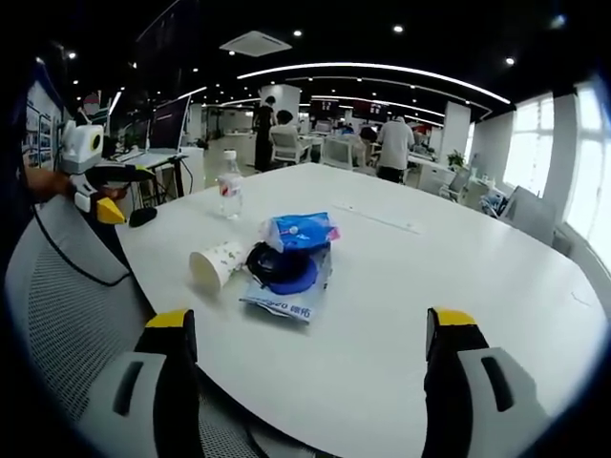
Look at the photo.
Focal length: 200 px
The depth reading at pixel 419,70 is 268 centimetres.
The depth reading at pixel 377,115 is 290 centimetres.
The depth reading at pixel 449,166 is 285 centimetres.
